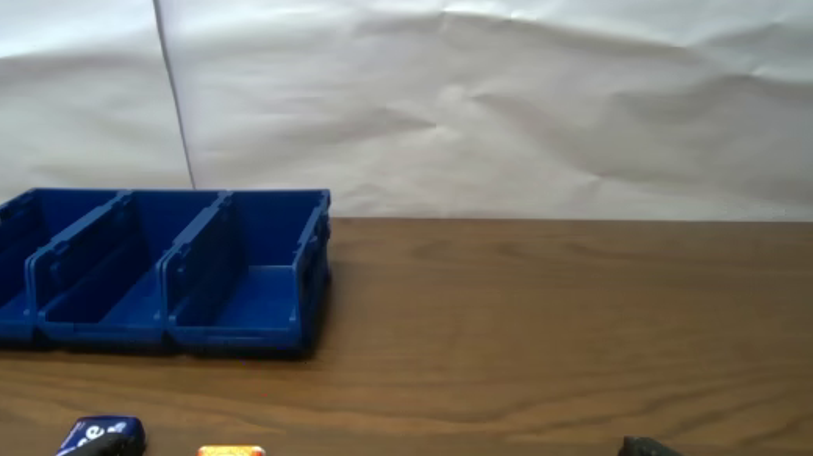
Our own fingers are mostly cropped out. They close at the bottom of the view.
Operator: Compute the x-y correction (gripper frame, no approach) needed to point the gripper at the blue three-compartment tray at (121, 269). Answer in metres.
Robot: Left by 0.24 metres, down by 0.13 metres.
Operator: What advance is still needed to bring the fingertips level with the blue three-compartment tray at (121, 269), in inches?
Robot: 13 inches.
